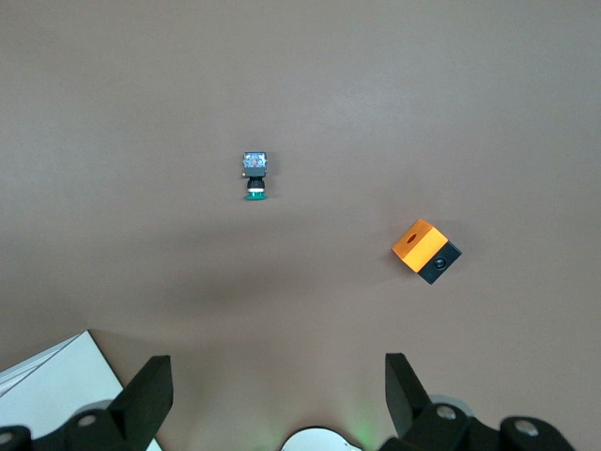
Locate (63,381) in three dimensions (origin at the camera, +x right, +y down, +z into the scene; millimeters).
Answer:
(-392, 252, 590)

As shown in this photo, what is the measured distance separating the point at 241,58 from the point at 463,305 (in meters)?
0.582

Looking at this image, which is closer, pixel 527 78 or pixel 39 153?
pixel 527 78

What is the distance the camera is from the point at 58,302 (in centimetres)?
68.7

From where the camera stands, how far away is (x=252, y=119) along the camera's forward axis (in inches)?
24.02

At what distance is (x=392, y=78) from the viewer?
0.591 m

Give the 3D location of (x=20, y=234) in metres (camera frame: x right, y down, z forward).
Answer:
(-0.520, 0.014, 0.662)

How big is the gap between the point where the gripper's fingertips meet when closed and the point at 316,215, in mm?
484

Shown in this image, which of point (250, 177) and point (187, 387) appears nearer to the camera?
point (250, 177)

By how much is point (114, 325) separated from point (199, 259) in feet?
0.720

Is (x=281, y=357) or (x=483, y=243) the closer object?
(x=483, y=243)

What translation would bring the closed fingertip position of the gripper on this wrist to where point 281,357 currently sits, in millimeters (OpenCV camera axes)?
(-31, 191, 534)

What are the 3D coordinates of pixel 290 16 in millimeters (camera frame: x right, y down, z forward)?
(-20, -336, 576)

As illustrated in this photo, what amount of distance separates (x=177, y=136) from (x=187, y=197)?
0.346 feet

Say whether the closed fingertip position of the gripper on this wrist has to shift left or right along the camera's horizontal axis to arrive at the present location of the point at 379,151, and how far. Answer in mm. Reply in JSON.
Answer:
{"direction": "right", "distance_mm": 141}

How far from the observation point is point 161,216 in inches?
25.53

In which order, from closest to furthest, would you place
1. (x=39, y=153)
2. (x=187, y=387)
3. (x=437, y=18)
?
(x=437, y=18) → (x=39, y=153) → (x=187, y=387)

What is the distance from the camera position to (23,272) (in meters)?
0.676

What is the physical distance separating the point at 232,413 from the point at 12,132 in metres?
0.657

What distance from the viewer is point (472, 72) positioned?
58.5 centimetres

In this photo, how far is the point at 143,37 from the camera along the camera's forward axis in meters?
0.588

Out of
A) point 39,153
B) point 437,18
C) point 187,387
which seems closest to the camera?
point 437,18

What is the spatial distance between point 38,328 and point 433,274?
0.743 m

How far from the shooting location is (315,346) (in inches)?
27.21

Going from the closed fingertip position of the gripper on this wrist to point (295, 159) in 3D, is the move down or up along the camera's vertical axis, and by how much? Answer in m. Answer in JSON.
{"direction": "up", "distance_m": 0.175}

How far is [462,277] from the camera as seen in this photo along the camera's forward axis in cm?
65.6

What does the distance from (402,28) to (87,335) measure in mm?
783
